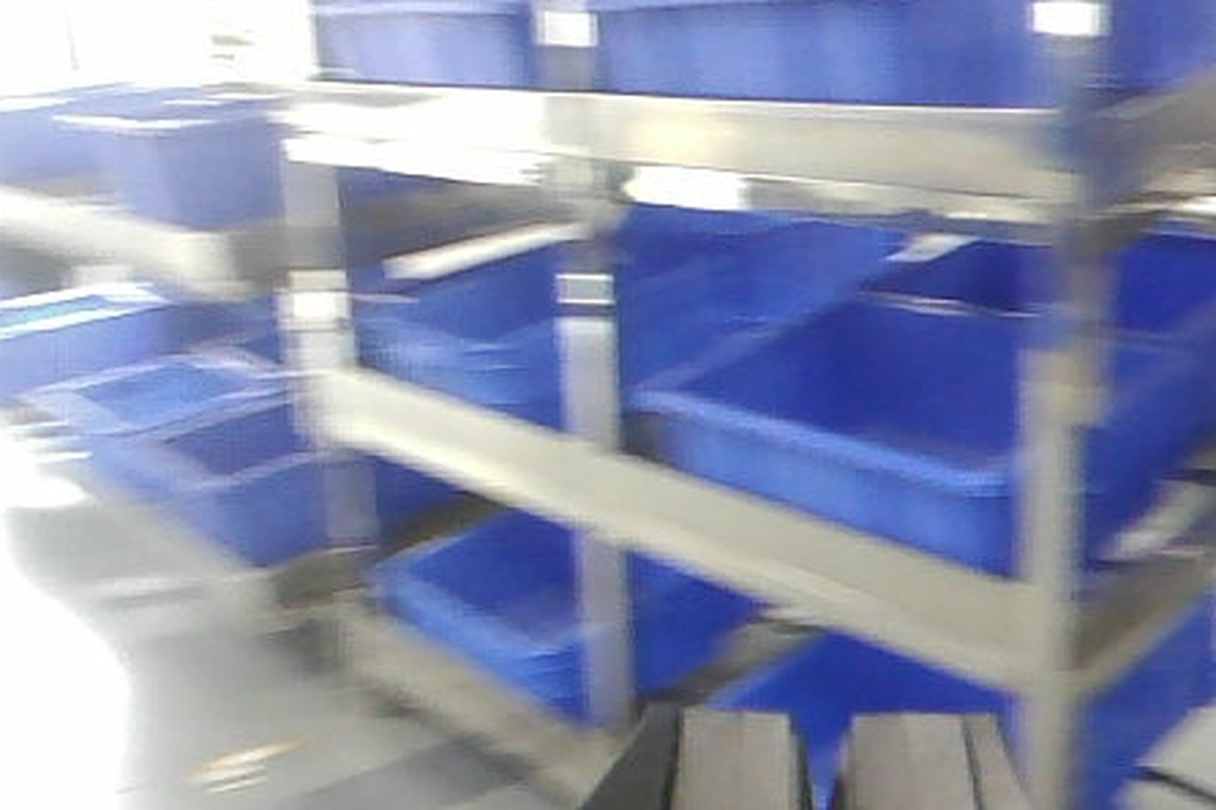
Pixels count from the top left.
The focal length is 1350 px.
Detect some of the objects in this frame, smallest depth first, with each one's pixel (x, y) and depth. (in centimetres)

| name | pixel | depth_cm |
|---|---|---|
| blue plastic bin | [887, 421] | 173.5 |
| blue plastic bin | [688, 282] | 192.8 |
| blue plastic bin | [483, 334] | 210.8 |
| blue plastic bin | [184, 162] | 220.4 |
| blue plastic bin | [500, 593] | 222.4 |
| blue plastic bin | [244, 478] | 237.8 |

